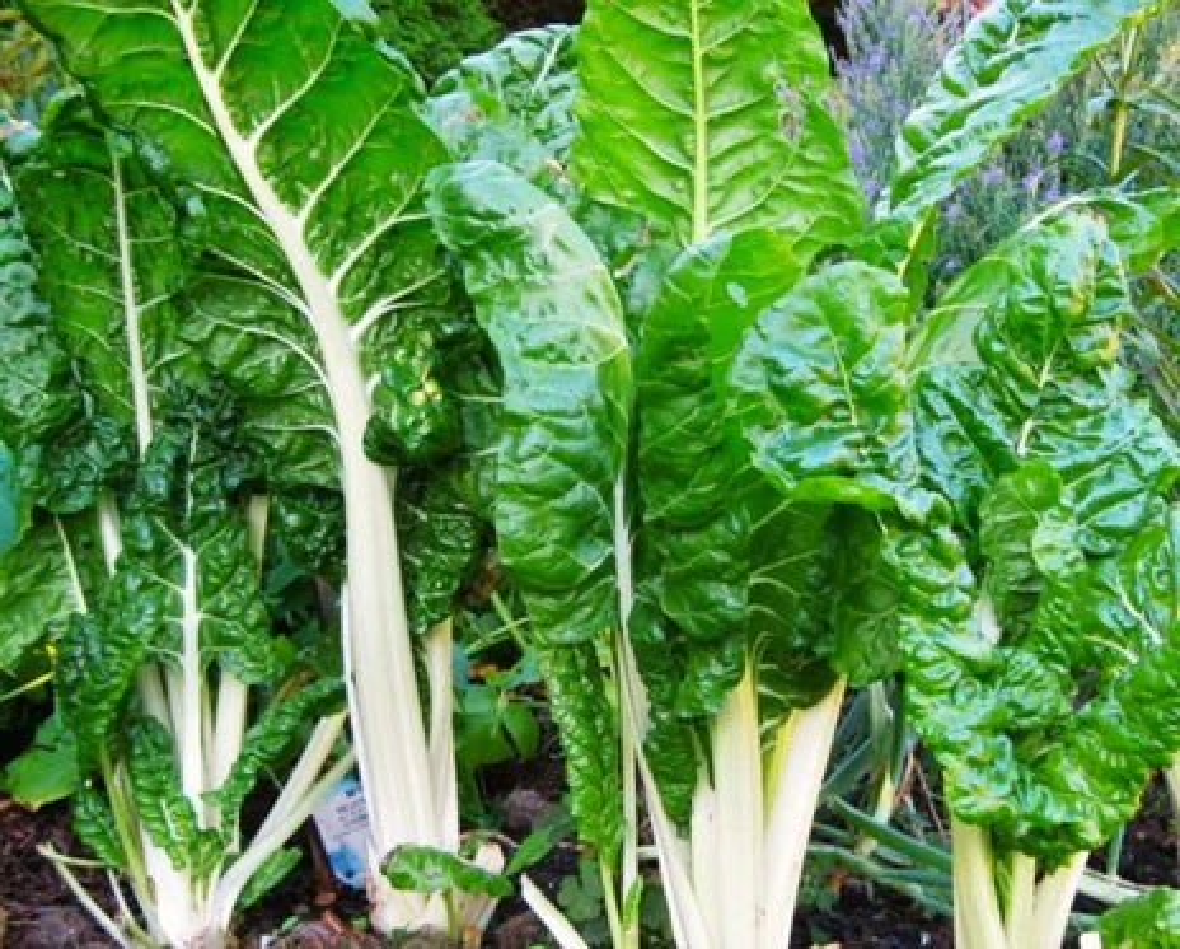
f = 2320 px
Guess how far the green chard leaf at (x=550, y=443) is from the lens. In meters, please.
1.125 meters.
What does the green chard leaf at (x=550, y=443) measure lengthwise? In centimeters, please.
34.0 centimeters.
